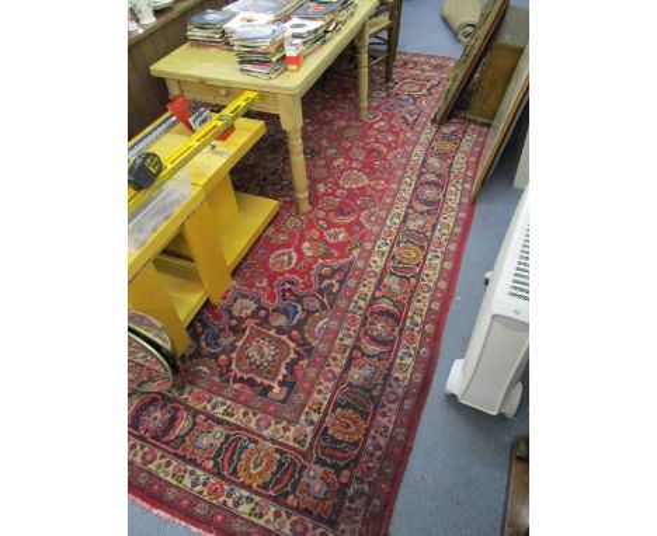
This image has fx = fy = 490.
At its longest, the white plastic heater measures roughly two feet.
Along the camera's viewing axis, the spirit level is six feet out.
The yellow wooden shelf unit located at x=198, y=233 has a depth from the camera of six feet.
